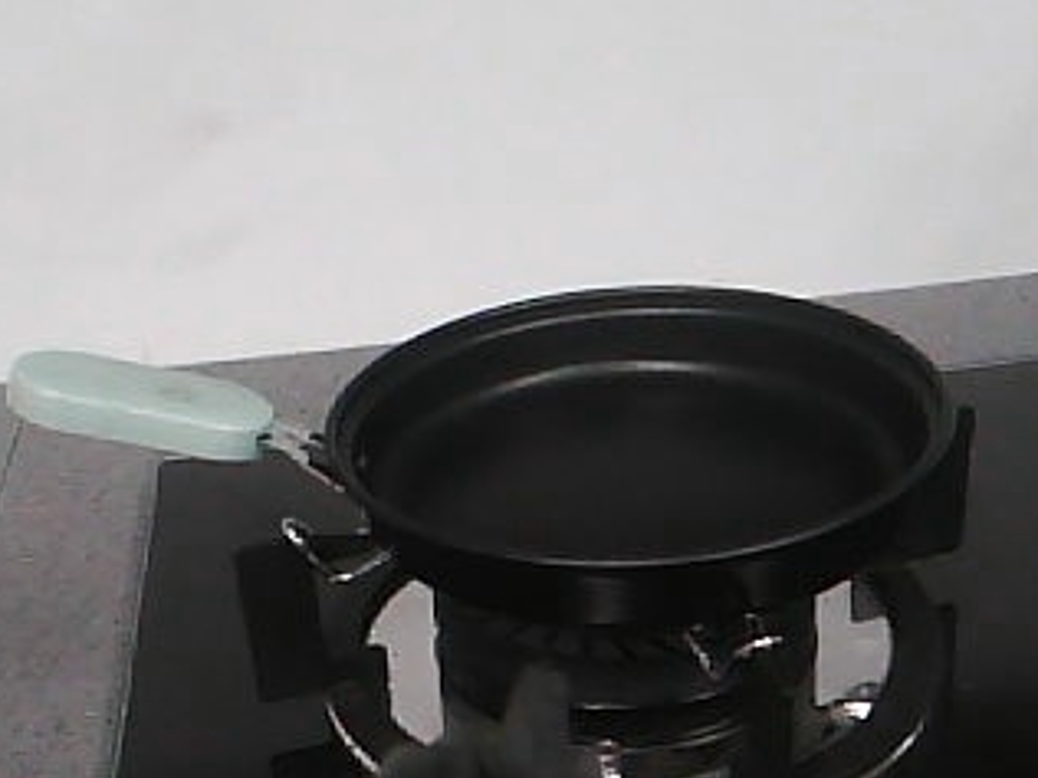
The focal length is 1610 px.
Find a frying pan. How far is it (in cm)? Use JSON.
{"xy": [619, 454], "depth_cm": 46.6}
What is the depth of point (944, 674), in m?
0.455
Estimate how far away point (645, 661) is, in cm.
41.2
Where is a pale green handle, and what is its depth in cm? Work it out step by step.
Pixel: (80, 392)
Edge pixels: (11, 381), (270, 429)
Apparent size = sqrt((270 - 11)**2 + (429 - 381)**2) = 263 px
Actual size ~ 6.2 cm
Depth = focal length * actual size / apparent size = 1610 * 6.2 / 263 = 38.0 cm
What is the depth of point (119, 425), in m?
0.392
